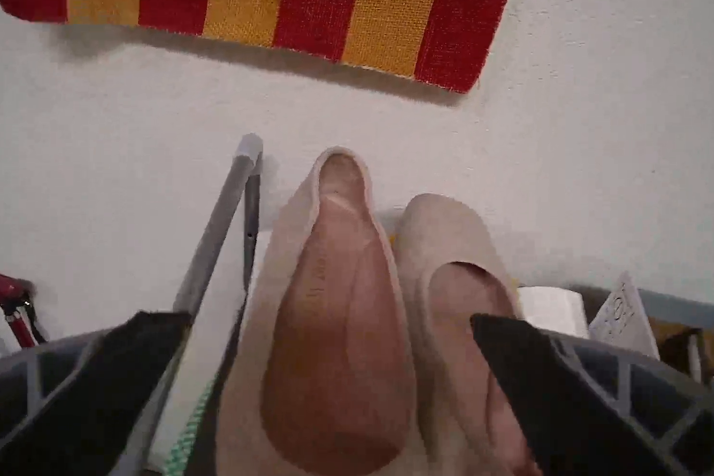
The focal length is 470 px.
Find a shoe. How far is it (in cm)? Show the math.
Pixel: (319, 447)
Edge pixels: (217, 423), (416, 408)
Apparent size = sqrt((416 - 217)**2 + (423 - 408)**2) = 200 px
Physical size ~ 8.2 cm
Distance from the camera = focal length * physical size / apparent size = 470 * 8.2 / 200 = 19.3 cm
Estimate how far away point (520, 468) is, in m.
0.210
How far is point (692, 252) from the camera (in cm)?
41.7
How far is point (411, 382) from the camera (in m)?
0.201
